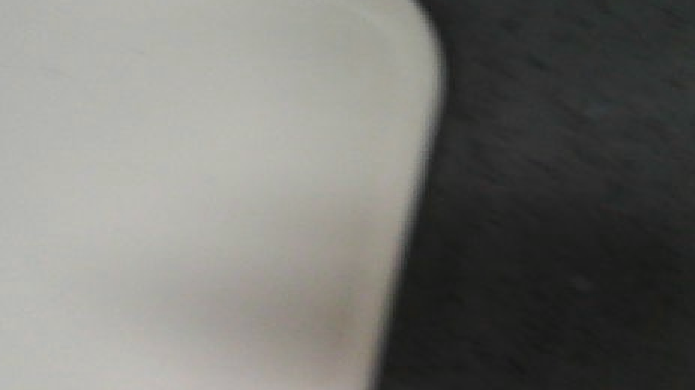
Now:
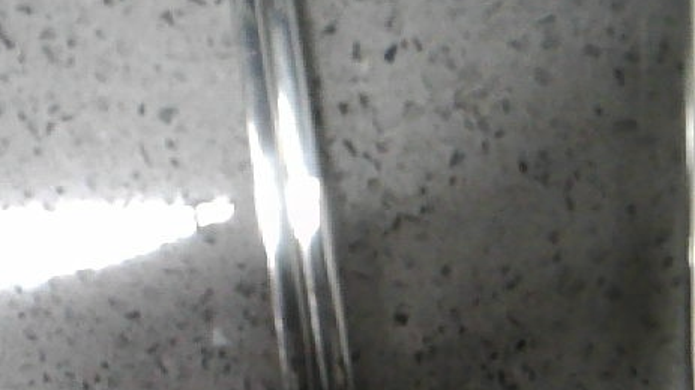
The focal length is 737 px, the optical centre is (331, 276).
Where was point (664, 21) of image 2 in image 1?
out of view
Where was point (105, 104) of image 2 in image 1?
[653, 352]
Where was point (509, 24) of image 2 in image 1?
out of view
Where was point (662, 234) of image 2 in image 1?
out of view
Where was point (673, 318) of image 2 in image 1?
out of view
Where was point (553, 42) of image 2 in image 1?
out of view
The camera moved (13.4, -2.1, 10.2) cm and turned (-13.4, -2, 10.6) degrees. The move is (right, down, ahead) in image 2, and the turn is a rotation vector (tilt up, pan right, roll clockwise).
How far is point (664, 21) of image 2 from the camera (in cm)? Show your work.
In image 1: out of view, so can't triangulate
Depth: about 10.9 cm
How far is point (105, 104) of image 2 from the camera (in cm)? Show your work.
In image 1: (653, 352)
Lens distortion: small
With the camera's turn undone = (653, 352) rotated by (13.4, 2, -10.6) degrees = (681, 114)
Shift in x = 681 - 105 = 576 px
Pixels from centre = 681 - 331 = 350 px
Depth = (focal length * move right - pixels from centre * move ahead) / shift = (737 * 13.4 - 350 * 10.2) / 576 = (9875.8 - 3570) / 576 = 6305.8 / 576 = 10.9 cm
